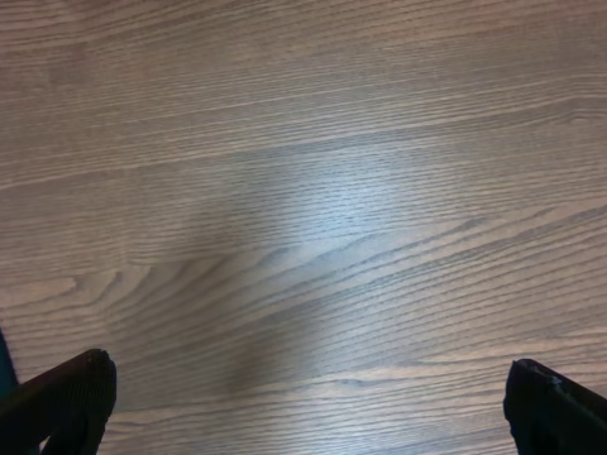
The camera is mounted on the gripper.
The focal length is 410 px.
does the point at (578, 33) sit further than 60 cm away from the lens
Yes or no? No
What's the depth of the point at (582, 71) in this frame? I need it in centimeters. 39.4 cm
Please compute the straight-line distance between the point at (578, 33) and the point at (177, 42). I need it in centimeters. 38.9 cm
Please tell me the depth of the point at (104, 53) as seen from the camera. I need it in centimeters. 37.6 cm
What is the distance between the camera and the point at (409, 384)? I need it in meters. 0.369 m
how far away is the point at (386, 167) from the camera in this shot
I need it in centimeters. 38.1 cm
